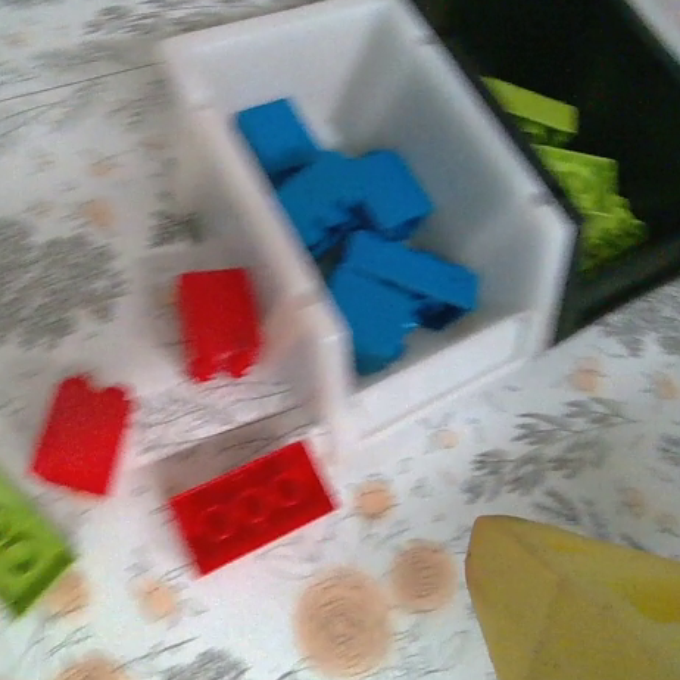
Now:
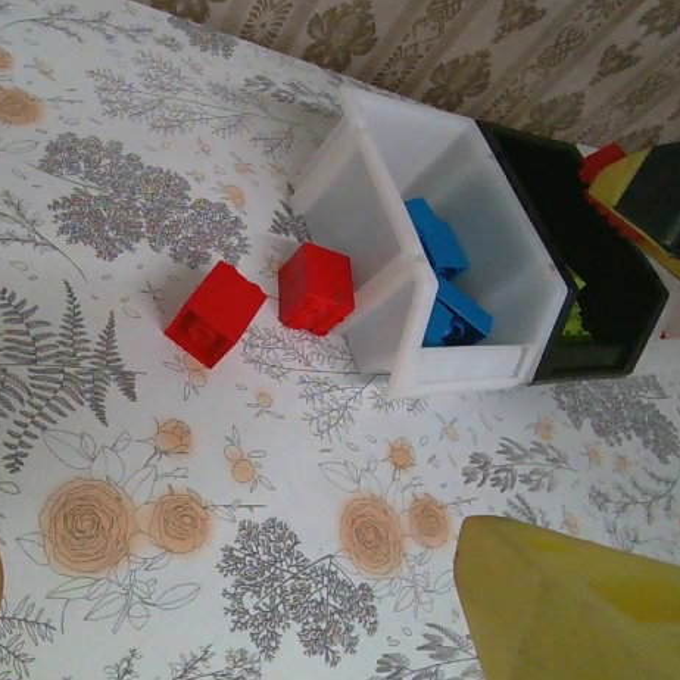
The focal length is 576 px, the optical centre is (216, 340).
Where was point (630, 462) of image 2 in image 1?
out of view
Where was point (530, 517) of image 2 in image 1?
[568, 514]
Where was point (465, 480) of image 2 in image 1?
[469, 498]
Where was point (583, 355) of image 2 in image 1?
[621, 280]
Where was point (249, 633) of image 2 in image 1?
out of view
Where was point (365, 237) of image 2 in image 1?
[249, 247]
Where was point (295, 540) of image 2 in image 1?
[241, 668]
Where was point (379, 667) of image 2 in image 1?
out of view
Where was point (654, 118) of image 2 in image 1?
out of view
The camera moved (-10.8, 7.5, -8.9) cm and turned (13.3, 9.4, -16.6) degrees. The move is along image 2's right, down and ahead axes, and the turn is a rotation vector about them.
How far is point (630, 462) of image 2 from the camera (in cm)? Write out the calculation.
Same point in image 1: out of view, so can't triangulate
Depth ≈ 42.0 cm
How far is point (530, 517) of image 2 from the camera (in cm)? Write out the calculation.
Same point in image 1: (568, 514)
Lens distortion: small
Without the rotation = (568, 514) rotated by (-13.3, -9.4, 16.6) degrees = (399, 740)
Parallax in y = 740 − 517 = 223 px
Pixels from centre = 740 − 340 = 400 px
Depth = (focal length × move down − pixels from centre × move ahead) ÷ parallax = (576 × 7.5 − 400 × (-8.9)) ÷ 223 = (4320 − (-3560)) ÷ 223 = 7880 ÷ 223 = 35.3 cm
